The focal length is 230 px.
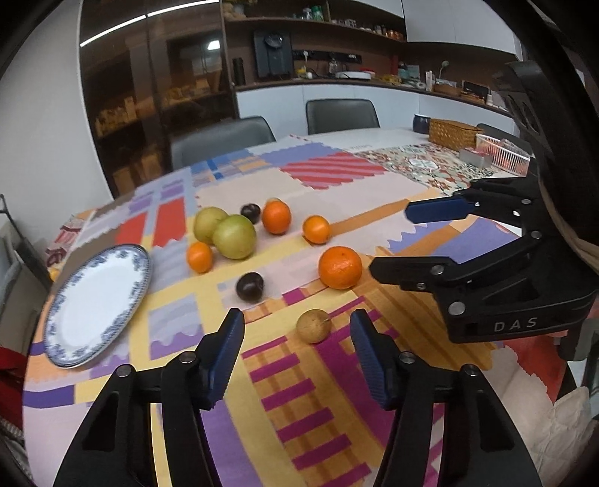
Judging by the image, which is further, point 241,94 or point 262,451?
point 241,94

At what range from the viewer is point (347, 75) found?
1.11m

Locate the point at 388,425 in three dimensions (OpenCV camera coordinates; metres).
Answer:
(0.061, 0.113, 0.113)

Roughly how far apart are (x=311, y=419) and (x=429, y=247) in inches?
8.78

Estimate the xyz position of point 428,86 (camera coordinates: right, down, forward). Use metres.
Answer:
(1.125, -1.437, 1.329)

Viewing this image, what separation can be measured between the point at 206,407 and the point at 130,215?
1.646 feet

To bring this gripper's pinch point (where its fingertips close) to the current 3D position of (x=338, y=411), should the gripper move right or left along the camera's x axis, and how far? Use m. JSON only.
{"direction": "right", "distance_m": 0.028}

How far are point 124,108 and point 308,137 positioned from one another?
107.5cm

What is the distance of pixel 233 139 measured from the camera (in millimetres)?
695

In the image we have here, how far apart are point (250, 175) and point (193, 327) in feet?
1.21

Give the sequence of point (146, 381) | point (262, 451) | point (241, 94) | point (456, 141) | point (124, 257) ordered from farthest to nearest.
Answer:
point (241, 94)
point (456, 141)
point (124, 257)
point (262, 451)
point (146, 381)

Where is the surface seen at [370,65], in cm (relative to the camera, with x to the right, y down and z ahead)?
(66.5, -171.1, 147.4)

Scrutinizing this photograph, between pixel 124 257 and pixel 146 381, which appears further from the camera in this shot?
pixel 124 257

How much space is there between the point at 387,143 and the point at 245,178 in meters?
0.48

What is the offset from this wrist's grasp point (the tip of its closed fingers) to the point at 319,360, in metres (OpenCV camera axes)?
(0.017, 0.044, 0.029)

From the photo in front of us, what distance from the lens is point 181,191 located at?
461mm

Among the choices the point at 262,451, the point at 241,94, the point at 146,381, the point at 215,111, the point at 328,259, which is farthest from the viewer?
the point at 215,111

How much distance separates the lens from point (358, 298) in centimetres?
20.1

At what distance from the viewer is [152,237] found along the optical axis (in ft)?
1.05

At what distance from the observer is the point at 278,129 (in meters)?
1.17

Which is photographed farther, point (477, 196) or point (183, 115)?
point (183, 115)

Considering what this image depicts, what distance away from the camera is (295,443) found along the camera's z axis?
0.367 ft

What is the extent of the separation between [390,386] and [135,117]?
1.47 m

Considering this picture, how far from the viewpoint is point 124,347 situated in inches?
6.65

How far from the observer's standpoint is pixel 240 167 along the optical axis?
53.2 cm

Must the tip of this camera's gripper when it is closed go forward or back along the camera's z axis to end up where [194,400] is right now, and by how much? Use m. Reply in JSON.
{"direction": "back", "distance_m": 0.071}

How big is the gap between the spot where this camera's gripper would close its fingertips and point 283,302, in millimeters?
76
